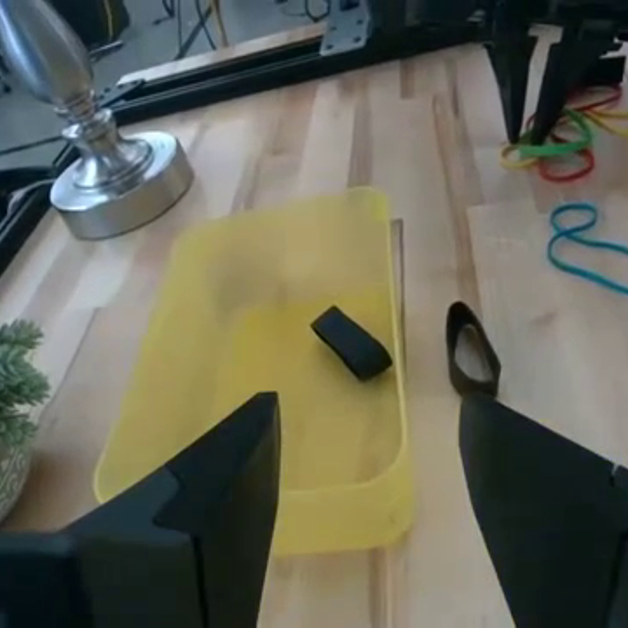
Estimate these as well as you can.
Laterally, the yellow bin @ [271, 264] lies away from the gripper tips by 4 cm left.
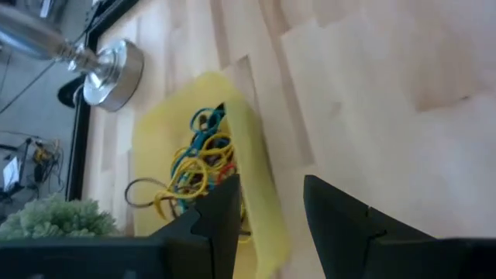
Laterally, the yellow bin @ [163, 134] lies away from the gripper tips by 11 cm left.
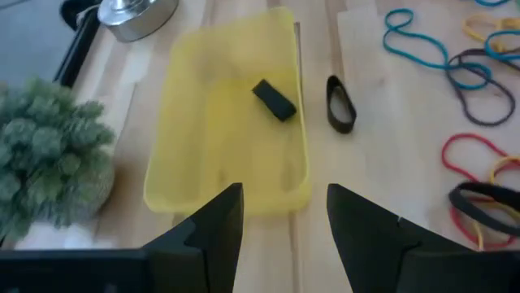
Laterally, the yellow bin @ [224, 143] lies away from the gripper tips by 5 cm left.
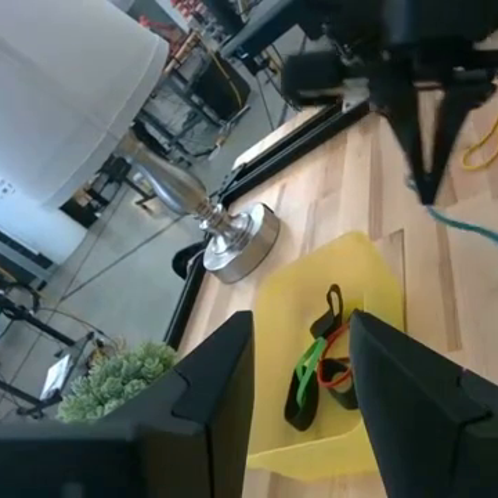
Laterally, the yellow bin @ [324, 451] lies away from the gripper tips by 3 cm right.
